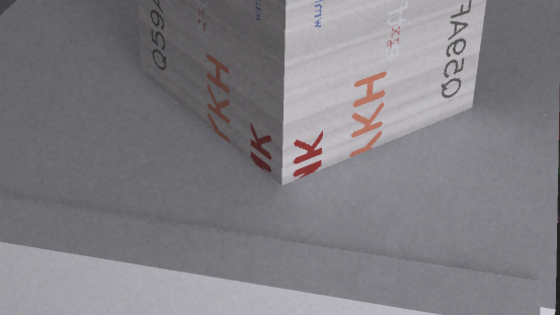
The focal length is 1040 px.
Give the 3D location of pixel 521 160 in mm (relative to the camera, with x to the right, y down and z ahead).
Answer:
(67, 1, 287)

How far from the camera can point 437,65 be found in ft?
0.951

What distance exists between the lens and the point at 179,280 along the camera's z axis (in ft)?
0.807

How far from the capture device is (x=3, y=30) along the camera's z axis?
346mm

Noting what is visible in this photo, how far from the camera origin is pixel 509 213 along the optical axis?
0.874 feet

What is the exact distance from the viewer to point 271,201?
26.9cm

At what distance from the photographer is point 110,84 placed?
1.043ft

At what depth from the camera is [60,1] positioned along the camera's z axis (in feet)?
1.200

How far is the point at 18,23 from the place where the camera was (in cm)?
35.1

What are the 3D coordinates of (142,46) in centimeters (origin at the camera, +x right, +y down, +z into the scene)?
(-4.2, -3.4, 31.6)

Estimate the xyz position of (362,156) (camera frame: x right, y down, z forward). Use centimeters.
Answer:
(2.3, 0.0, 28.7)

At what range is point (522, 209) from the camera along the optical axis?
10.54 inches
